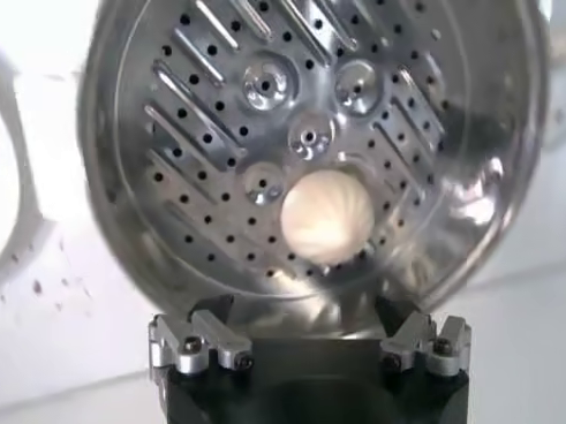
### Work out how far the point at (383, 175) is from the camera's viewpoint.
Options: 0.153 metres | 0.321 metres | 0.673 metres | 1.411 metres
0.321 metres

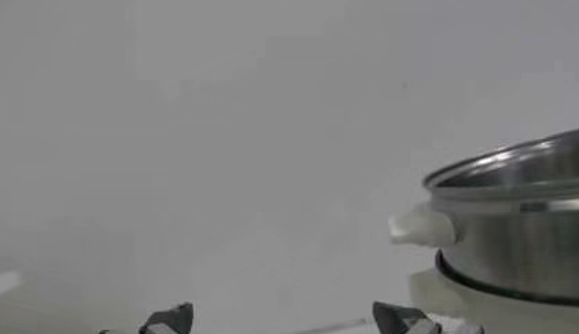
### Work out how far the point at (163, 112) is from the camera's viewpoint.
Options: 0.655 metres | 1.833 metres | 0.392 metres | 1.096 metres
0.655 metres

